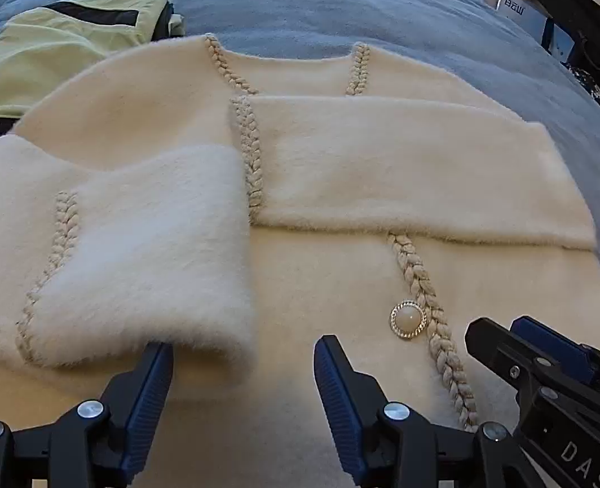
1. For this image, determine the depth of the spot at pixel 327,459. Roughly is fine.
15 cm
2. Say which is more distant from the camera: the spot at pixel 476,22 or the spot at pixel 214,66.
the spot at pixel 476,22
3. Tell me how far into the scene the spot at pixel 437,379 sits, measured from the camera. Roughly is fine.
17 cm
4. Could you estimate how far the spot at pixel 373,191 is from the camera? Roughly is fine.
24 cm
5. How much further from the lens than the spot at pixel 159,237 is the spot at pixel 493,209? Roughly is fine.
11 cm
